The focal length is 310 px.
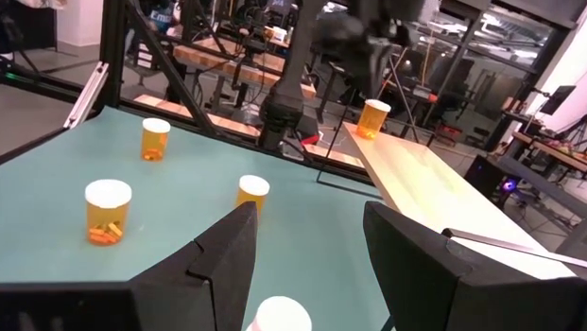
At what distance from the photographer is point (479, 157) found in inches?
123.39

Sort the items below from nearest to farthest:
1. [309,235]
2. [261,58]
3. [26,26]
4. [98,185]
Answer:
[98,185] < [309,235] < [261,58] < [26,26]

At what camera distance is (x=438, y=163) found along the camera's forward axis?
568mm

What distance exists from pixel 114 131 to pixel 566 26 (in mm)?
4857

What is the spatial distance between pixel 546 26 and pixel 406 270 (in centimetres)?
490.8

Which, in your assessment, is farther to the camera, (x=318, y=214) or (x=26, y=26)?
(x=26, y=26)

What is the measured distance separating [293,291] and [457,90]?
427.4 centimetres

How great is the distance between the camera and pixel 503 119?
3901 mm

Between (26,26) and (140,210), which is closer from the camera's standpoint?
(140,210)

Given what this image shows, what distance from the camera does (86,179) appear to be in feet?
1.49

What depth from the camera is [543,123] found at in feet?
10.97

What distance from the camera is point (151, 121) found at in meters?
0.55

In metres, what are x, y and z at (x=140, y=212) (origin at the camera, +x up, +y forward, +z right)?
(-0.066, 0.429, -0.215)

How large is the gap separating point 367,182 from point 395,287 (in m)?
0.68

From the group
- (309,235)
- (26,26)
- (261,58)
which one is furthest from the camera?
(26,26)

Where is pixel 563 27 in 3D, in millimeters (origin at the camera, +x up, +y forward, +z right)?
(1592, 3594, 3131)

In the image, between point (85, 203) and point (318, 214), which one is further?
point (318, 214)

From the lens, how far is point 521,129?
11.093 feet

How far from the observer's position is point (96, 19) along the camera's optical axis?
3.50 metres

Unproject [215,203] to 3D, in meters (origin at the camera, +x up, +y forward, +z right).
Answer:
(-0.062, 0.502, -0.128)

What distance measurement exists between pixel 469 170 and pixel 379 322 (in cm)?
330.5

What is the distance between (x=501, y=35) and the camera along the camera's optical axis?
374.0cm

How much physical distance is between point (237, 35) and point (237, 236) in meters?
2.01
